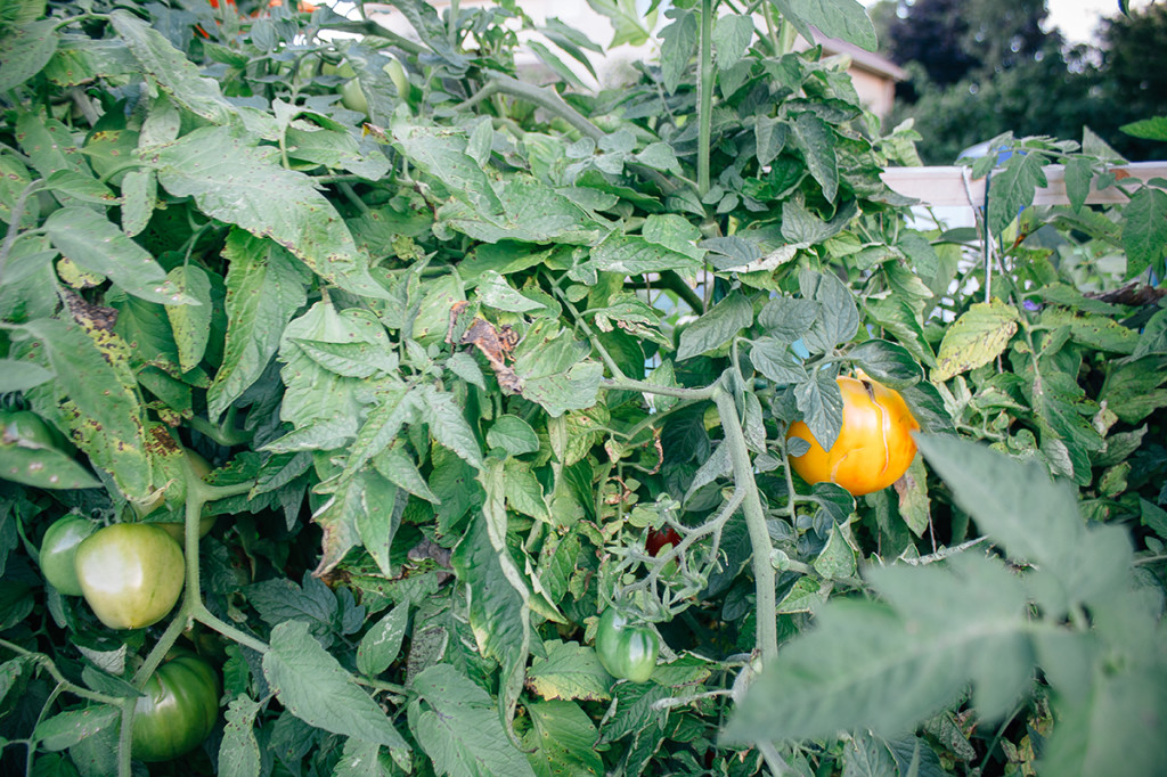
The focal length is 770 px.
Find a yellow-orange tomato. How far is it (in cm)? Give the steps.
Position in the image: (862, 440)
Edge pixels: (808, 482), (906, 405)
Apparent span = √((906 − 808)² + (482 − 405)²) = 125 px
True span ≈ 8.5 cm
Distance from the camera = focal length × true span ÷ apparent span = 770 × 8.5 ÷ 125 = 52.4 cm
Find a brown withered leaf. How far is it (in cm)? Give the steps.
Position in the image: (489, 345)
Edge pixels: (453, 304), (522, 392)
Apparent span = √((522 − 453)² + (392 − 304)²) = 112 px
True span ≈ 6.4 cm
Distance from the camera = focal length × true span ÷ apparent span = 770 × 6.4 ÷ 112 = 44.0 cm
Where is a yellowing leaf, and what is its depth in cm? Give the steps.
Position in the image: (974, 338)
Edge pixels: (932, 377), (1012, 308)
Apparent span = √((1012 − 932)² + (377 − 308)²) = 106 px
True span ≈ 8.0 cm
Distance from the camera = focal length × true span ÷ apparent span = 770 × 8.0 ÷ 106 = 58.1 cm
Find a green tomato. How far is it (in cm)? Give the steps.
Position in the image: (176, 710)
Edge pixels: (146, 761), (202, 660)
Apparent span = √((202 − 146)² + (761 − 660)²) = 115 px
True span ≈ 7.4 cm
Distance from the camera = focal length × true span ÷ apparent span = 770 × 7.4 ÷ 115 = 49.5 cm
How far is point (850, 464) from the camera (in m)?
0.52
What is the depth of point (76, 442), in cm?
40.7
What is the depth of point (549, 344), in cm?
44.9
